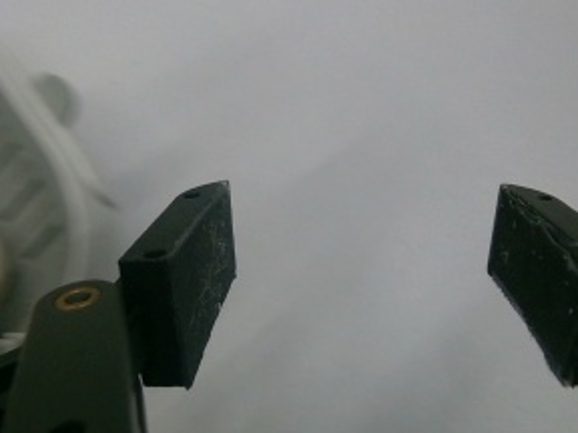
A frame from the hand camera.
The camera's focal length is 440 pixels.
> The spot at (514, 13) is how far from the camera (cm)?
23.4
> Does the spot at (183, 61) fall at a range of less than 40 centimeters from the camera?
yes
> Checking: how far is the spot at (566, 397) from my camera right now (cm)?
16.3
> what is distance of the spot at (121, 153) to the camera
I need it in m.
0.202
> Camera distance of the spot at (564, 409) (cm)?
16.2
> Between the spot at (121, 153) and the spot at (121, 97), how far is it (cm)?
3.0
